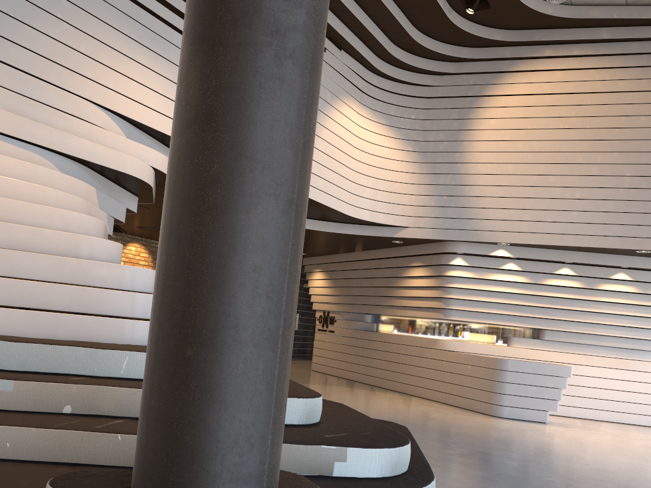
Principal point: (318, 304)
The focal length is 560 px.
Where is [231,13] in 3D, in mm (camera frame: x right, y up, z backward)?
(-208, 690, -1325)

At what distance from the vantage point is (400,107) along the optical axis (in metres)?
9.26

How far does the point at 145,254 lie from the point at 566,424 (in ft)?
28.2

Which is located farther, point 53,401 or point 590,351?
point 590,351

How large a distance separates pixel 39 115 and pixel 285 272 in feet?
13.2

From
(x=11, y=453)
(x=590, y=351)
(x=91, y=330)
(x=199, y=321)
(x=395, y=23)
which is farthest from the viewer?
(x=590, y=351)

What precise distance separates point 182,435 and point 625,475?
5497 millimetres

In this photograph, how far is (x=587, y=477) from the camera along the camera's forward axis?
5.22 m

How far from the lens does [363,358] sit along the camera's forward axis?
1165 cm

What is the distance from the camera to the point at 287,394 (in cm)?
147

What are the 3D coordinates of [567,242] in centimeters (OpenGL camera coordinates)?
(374, 94, -843)

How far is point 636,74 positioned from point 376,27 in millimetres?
3893

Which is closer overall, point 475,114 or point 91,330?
point 91,330

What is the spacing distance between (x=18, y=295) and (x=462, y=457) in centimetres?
418

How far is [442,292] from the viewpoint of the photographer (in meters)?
9.59

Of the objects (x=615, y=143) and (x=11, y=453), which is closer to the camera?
(x=11, y=453)

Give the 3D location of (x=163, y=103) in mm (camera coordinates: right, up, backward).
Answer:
(-1531, 1980, -5526)

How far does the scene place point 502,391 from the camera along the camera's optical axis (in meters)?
8.61

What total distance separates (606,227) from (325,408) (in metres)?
6.20

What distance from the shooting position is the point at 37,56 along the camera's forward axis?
4427mm

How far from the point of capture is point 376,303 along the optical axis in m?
11.3

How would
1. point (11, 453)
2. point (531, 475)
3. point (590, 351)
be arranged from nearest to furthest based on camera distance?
point (11, 453) < point (531, 475) < point (590, 351)

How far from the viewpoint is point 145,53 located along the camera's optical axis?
5294 mm
